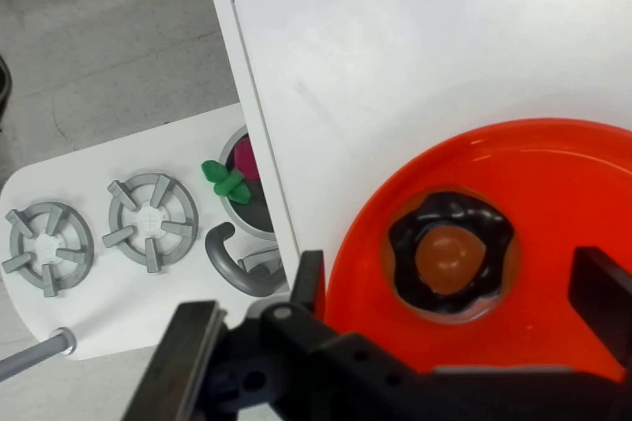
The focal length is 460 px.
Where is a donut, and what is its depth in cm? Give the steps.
Position in the image: (451, 257)
Edge pixels: (397, 209), (501, 300)
Apparent size = sqrt((501 - 397)**2 + (300 - 209)**2) = 138 px
Real size ~ 6.2 cm
Depth = focal length * real size / apparent size = 460 * 6.2 / 138 = 20.7 cm
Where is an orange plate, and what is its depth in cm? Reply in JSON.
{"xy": [575, 179], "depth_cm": 20.3}
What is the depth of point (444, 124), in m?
0.220
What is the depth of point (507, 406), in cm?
8.6
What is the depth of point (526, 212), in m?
0.211
